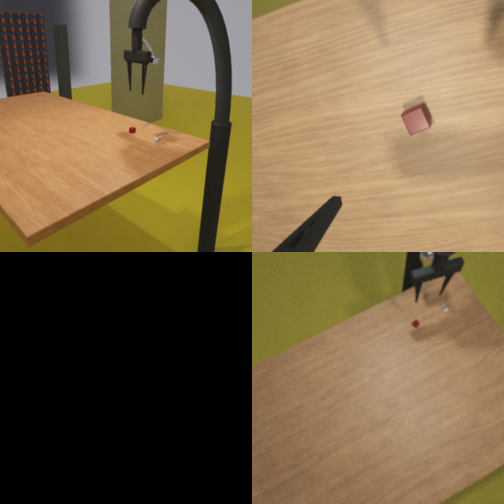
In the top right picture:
### For the cube near (416, 119) and point (299, 142), whose distance to the camera is larger?
point (299, 142)

### distance from camera to point (309, 125)? (in m) Roughly is fine.
0.33 metres

### Estimate the real-world distance between point (470, 227) and the cube near (416, 119). (in m) Roughly is fine.
0.15 metres

### How far is point (397, 175) from me, looking through this camera? (in m) Roughly is fine.
0.32 metres

### From this vantage point, how far off is point (470, 227)? (in m) Roughly is fine.
0.32 metres

### What distance separates point (468, 167) from the camera? (in m) Roughly is fine.
0.30 metres

